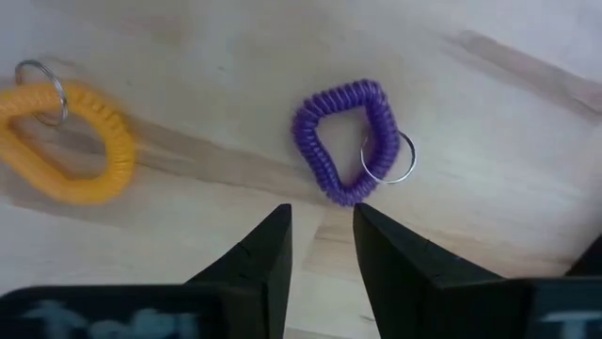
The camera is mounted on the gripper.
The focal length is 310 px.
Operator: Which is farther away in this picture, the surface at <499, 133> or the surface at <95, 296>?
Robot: The surface at <499, 133>
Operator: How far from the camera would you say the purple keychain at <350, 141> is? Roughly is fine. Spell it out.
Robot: One hundred thirty-six millimetres
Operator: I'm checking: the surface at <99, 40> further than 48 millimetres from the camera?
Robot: Yep
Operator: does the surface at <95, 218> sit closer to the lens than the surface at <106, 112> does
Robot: Nope
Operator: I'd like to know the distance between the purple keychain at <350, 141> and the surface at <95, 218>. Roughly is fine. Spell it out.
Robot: One hundred twenty-six millimetres
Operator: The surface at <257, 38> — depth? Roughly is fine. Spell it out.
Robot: One hundred eighteen millimetres
